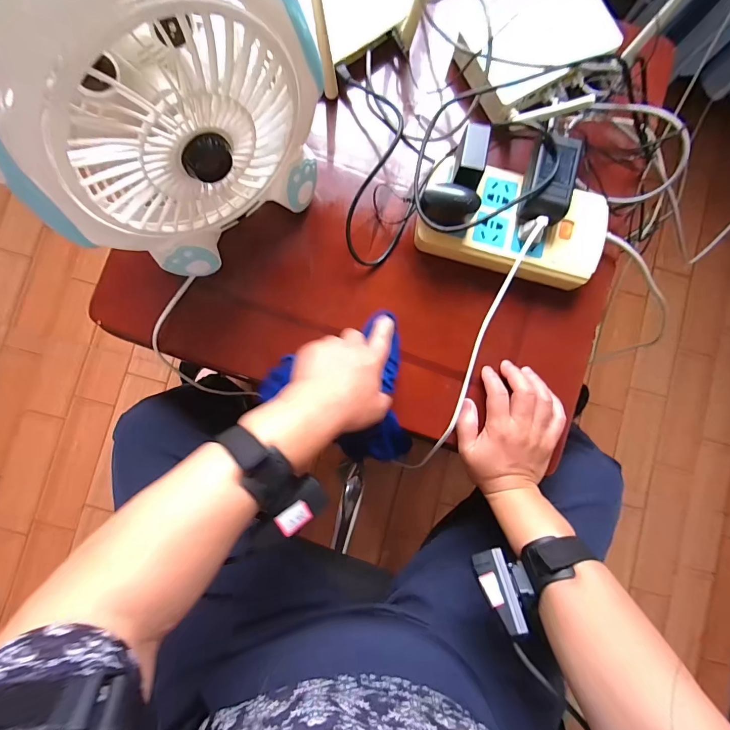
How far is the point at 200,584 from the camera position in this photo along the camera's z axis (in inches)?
9.96

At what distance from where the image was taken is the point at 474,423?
0.409 meters

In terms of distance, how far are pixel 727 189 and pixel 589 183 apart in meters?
1.056

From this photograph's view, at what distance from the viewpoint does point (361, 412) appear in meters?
0.348

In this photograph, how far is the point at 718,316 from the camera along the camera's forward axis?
97.2 centimetres

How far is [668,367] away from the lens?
3.165 ft

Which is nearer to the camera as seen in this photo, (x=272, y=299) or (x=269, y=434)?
(x=269, y=434)

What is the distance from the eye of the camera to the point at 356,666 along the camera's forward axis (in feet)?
1.208

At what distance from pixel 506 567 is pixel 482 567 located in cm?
2.2

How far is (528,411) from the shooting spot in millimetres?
390

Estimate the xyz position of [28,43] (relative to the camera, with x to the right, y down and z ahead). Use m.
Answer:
(-0.176, -0.169, 0.193)

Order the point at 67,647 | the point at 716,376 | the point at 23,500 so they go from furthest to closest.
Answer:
the point at 716,376 > the point at 23,500 > the point at 67,647

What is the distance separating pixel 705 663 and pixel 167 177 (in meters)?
1.445

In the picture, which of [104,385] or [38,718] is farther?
[104,385]

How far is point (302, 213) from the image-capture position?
437 mm

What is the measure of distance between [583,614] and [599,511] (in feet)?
0.819

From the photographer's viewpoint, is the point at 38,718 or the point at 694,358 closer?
the point at 38,718

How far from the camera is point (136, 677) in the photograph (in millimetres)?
201

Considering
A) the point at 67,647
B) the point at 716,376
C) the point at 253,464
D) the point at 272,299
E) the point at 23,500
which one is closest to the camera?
the point at 67,647

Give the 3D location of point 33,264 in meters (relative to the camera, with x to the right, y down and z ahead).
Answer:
(-0.810, -0.248, 0.912)

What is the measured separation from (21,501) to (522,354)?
113.3cm

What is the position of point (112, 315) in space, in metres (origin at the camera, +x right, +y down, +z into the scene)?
(-0.290, -0.058, 0.430)

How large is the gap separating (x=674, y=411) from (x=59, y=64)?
125.4 cm
